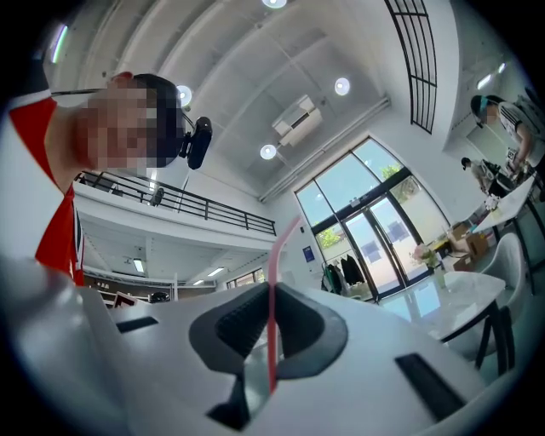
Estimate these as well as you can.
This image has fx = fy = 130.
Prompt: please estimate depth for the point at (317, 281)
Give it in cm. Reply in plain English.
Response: The range from the camera to the point at (317, 281) is 324.0cm.

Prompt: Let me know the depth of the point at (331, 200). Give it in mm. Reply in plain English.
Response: The estimated depth of the point at (331, 200) from the camera is 3869mm.

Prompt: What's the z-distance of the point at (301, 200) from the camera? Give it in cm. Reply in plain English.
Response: Measured from the camera, the point at (301, 200) is 460.3cm away.

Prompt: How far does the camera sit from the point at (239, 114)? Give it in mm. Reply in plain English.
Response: Relative to the camera, the point at (239, 114) sits at a depth of 3284mm.

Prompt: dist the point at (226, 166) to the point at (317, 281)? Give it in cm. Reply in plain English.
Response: The estimated distance from the point at (317, 281) to the point at (226, 166) is 493.8cm.

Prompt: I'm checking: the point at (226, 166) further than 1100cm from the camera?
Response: No.

